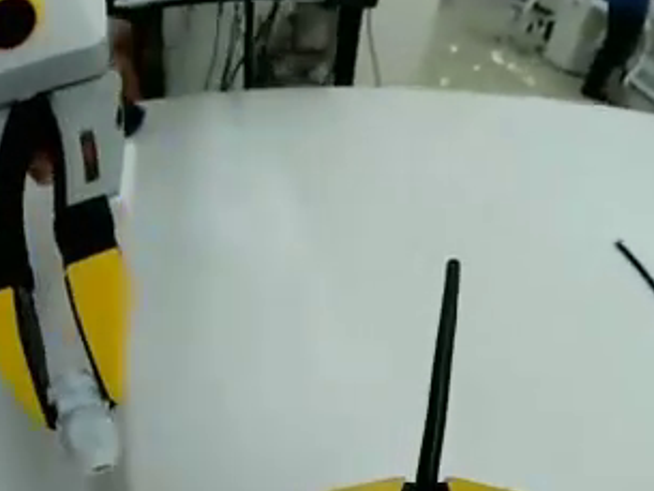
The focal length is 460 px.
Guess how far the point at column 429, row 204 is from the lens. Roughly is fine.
The point at column 429, row 204 has a depth from the camera of 40 centimeters.
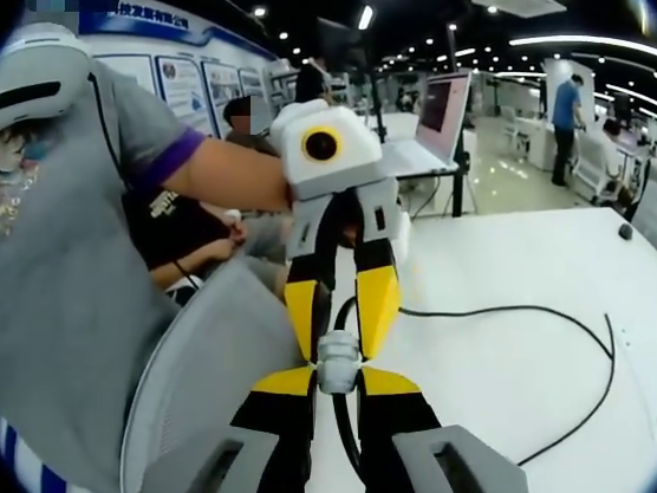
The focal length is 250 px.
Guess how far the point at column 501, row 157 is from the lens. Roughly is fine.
The point at column 501, row 157 has a depth from the camera of 350 centimeters.
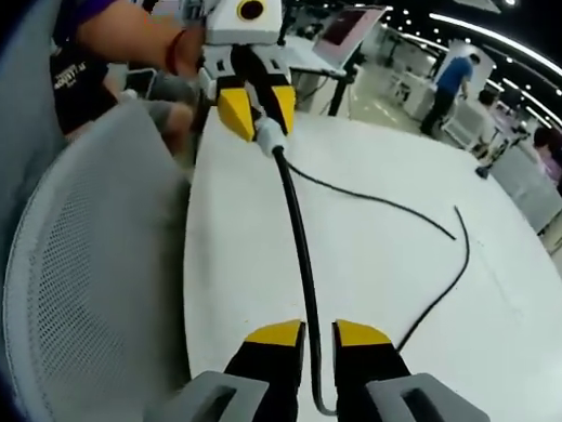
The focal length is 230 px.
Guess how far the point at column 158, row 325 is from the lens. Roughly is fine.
The point at column 158, row 325 has a depth from the camera of 21 centimeters.
